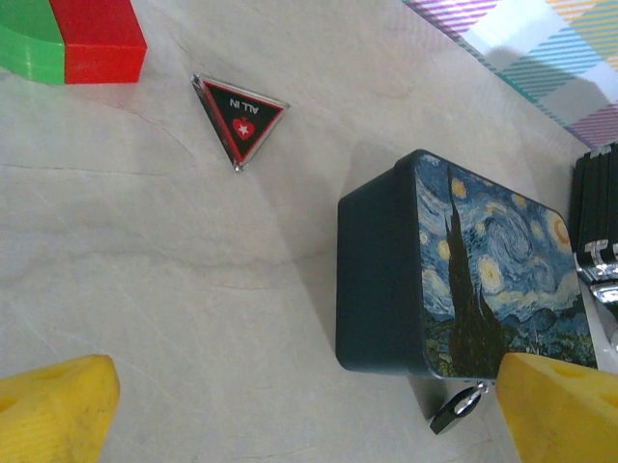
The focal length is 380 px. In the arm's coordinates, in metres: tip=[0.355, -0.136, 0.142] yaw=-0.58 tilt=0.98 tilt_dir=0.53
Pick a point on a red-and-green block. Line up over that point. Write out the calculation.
Red-and-green block: pixel (54, 40)
Going straight down, the gripper lands at: (171, 382)
Error right in the image ~ -0.081 m
Error up in the image ~ 0.148 m
Image right, in the arm's axes = (cos(yaw), sin(yaw)) = (cos(-0.58), sin(-0.58)) = (0.836, -0.548)
Image up, in the arm's axes = (-sin(yaw), cos(yaw)) = (0.548, 0.836)
Move = error right * image right + error up * image up = -0.081 * (0.836, -0.548) + 0.148 * (0.548, 0.836) = (0.013, 0.168) m
Goal = tip + move = (0.355, -0.136) + (0.013, 0.168) = (0.368, 0.032) m
Length of the move = sqrt(0.013**2 + 0.168**2) = 0.169 m
Lined up to begin with (within 0.02 m)? 0.169 >= 0.02, so no
